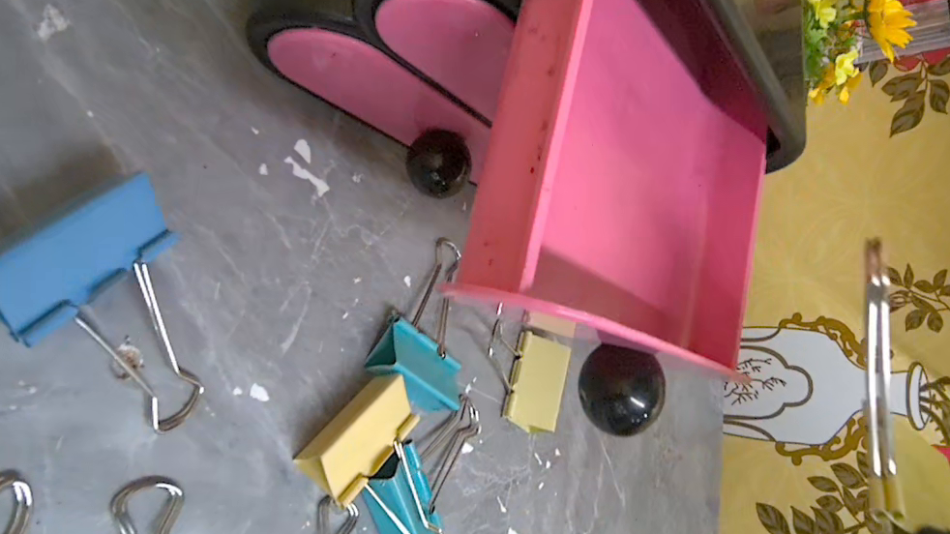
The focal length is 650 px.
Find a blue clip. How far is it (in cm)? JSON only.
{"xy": [70, 259], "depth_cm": 18.9}
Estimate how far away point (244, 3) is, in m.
0.262
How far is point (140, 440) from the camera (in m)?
0.216
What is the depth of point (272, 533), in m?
0.254
